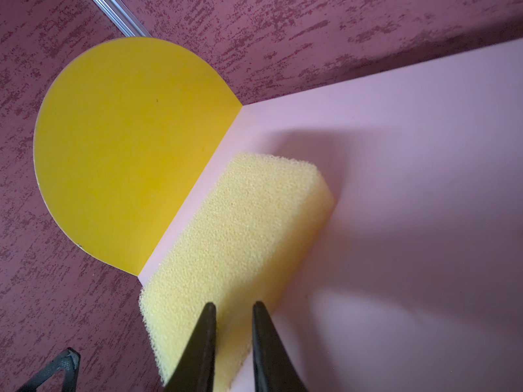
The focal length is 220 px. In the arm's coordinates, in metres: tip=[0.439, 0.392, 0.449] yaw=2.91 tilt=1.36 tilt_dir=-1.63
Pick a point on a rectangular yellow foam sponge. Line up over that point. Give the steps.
Rectangular yellow foam sponge: at (244, 220)
Spot straight below the gripper: (228, 316)
Error right in the image ≈ 0.016 m
Error up in the image ≈ 0.038 m
Image right, in the arm's axes = (cos(yaw), sin(yaw)) = (cos(2.91), sin(2.91)) = (-0.973, 0.230)
Image up, in the arm's axes = (-sin(yaw), cos(yaw)) = (-0.230, -0.973)
Move = error right * image right + error up * image up = 0.016 * (-0.973, 0.230) + 0.038 * (-0.230, -0.973) = (-0.024, -0.033) m
New position = tip + move = (0.439, 0.392) + (-0.024, -0.033) = (0.415, 0.359) m
Distance to move = sqrt((-0.024)^2 + (-0.033)^2) = 0.041 m
Lined up before moving (within 0.02 m)? 0.041 >= 0.02, so no
